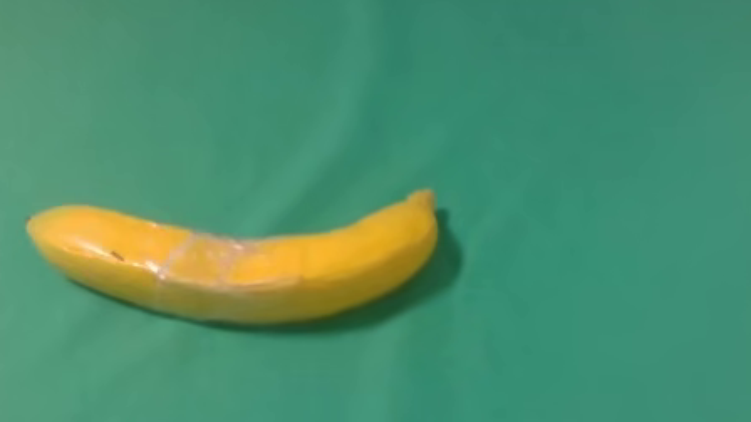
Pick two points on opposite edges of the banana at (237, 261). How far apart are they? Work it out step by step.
True span ~ 16.6 cm
Endpoints: (61, 270), (431, 253)
Span in pixels = sqrt((431 - 61)**2 + (270 - 253)**2) = 370 px
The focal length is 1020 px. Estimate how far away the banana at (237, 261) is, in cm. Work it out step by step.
Depth = focal length * true span / span in pixels = 1020 * 16.6 / 370 = 45.8 cm
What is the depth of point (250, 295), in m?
0.44
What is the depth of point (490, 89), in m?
0.56
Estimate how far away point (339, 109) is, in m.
0.55
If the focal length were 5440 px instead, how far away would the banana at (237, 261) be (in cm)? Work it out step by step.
Depth = focal length * true span / span in pixels = 5440 * 16.6 / 370 = 244.1 cm
